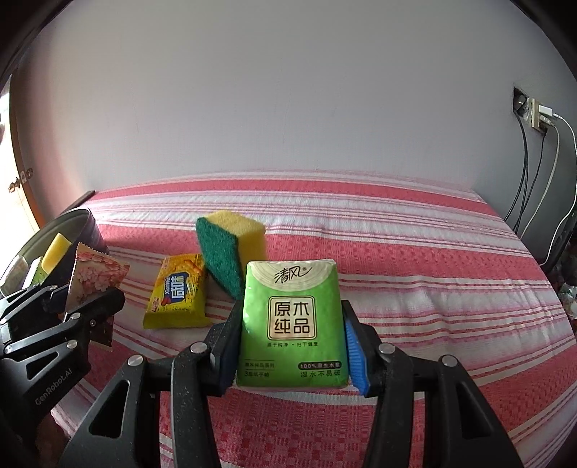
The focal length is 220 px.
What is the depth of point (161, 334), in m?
0.148
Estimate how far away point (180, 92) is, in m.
0.300
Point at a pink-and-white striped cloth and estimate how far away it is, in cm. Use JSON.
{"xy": [431, 269], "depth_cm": 18.9}
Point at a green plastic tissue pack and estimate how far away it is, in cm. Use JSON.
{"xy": [293, 345], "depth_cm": 8.9}
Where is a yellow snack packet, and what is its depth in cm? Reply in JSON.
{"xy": [177, 299], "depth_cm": 15.3}
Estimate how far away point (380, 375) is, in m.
0.066
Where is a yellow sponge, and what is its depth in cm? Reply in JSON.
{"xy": [231, 239], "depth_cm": 13.2}
